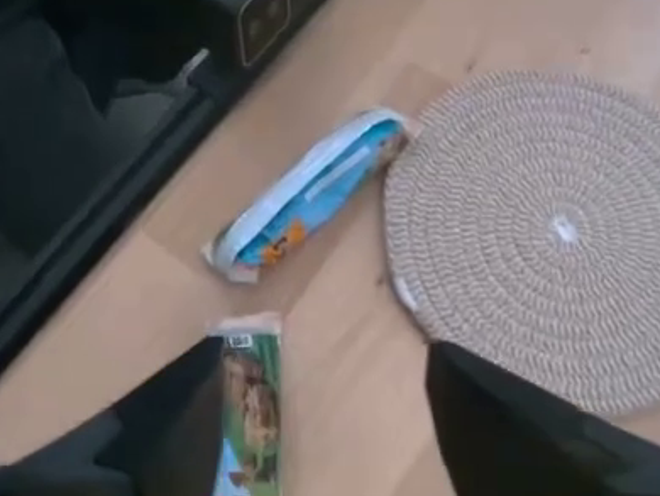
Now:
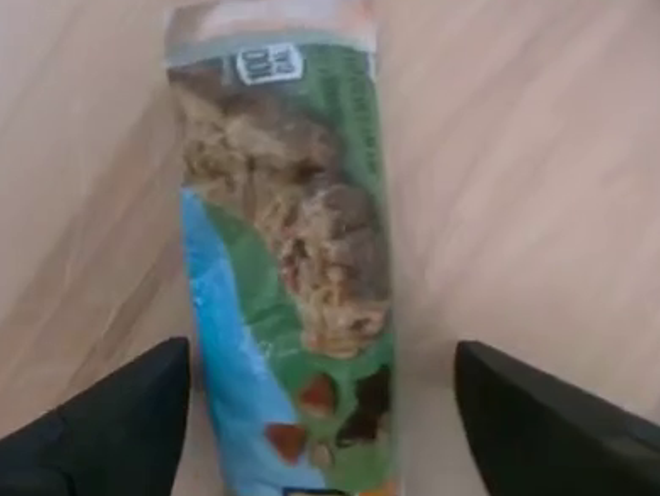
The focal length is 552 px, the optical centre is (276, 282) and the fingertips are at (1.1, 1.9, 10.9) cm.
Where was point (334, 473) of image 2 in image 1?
[253, 492]
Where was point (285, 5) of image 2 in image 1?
[248, 320]
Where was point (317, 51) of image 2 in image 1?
[257, 336]
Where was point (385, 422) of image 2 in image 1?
[274, 475]
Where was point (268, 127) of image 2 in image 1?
[238, 363]
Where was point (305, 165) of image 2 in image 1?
[250, 376]
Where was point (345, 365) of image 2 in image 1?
[260, 450]
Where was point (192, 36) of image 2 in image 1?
[214, 329]
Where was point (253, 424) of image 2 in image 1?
[224, 472]
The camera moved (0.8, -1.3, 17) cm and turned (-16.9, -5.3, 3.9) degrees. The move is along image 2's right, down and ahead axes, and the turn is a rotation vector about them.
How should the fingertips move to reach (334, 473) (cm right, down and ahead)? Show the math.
Same point in image 1: (253, 492)
Lens distortion: small
Corrected for the turn = (253, 492) rotated by (16.9, 5.3, -3.9) degrees = (312, 319)
Parallax in y = 319 - 473 = -154 px
Pixels from centre = 319 - 282 = 37 px
Depth = (focal length × move down - pixels from centre × move ahead) / parallax = (552 × (-1.3) - 37 × 17) / (-154) = (-717.6 - 629) / (-154) = -1346.6 / (-154) = 8.7 cm
Right of the camera = (x - centre x) × depth / focal length = (334 - 276) × 8.7 / 552 = 0.9 cm
Down from the camera = (y - centre y) × depth / focal length = (473 - 282) × 8.7 / 552 = 3.0 cm
Offset = (right, down, depth) - fingertips = (0.9, 3.0, 8.7) - (1.1, 1.9, 10.9) = (-0.2, 1.1, -2.2) cm
Would closing now pinch that exact spot? yes
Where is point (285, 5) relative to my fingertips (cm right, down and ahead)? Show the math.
Same point in image 1: (248, 320)
Lens distortion: small
Corrected for the turn = (248, 320) rotated by (16.9, 5.3, -3.9) degrees = (296, 155)
Parallax in y = 155 - 5 = 150 px
Pixels from centre = 155 - 282 = -127 px
Depth = (focal length × move down - pixels from centre × move ahead) / parallax = (552 × (-1.3) - (-127) × 17) / 150 = (-717.6 - (-2159)) / 150 = 1441.4 / 150 = 9.6 cm
Right of the camera = (x - centre x) × depth / focal length = (285 - 276) × 9.6 / 552 = 0.2 cm
Down from the camera = (y - centre y) × depth / focal length = (5 - 282) × 9.6 / 552 = -4.8 cm
Offset = (right, down, depth) - fingertips = (0.2, -4.8, 9.6) - (1.1, 1.9, 10.9) = (-0.9, -6.7, -1.3) cm
Would closing now pinch that exact spot? no
